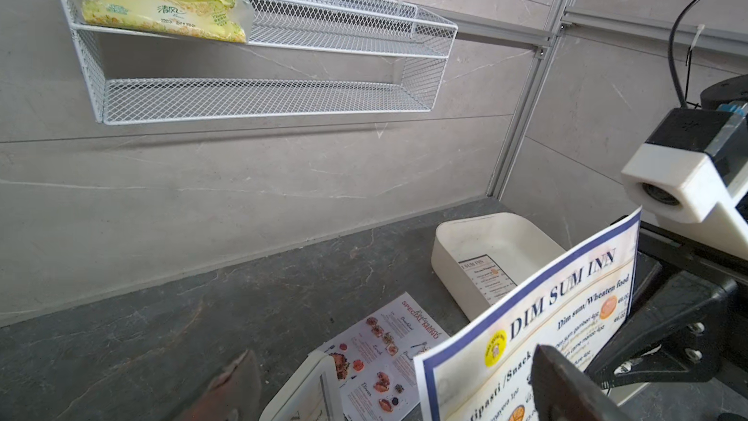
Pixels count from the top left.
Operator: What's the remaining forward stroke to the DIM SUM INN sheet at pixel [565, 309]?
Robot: 5.3cm
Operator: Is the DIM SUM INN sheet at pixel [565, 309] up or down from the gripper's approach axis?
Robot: Down
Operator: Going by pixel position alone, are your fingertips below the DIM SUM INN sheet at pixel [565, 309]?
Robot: Yes
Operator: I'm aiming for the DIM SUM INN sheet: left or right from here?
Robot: Right
